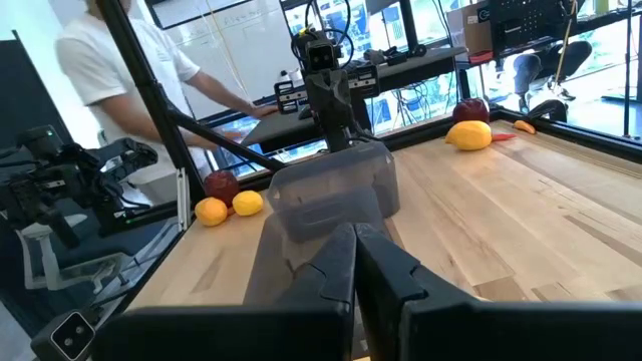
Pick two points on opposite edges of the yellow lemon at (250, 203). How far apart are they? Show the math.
Actual size ≈ 5.7 cm
Edges: (233, 203), (262, 203)
Apparent size = 262 - 233 = 29 px
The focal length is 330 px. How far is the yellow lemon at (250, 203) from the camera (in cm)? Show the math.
Depth = focal length · actual size / apparent size = 330 · 5.7 / 29 = 64.9 cm
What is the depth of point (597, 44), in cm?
270.2
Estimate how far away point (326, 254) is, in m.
0.081
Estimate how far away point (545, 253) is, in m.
0.324
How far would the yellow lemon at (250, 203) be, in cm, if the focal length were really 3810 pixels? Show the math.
Depth = focal length · actual size / apparent size = 3810 · 5.7 / 29 = 748.9 cm
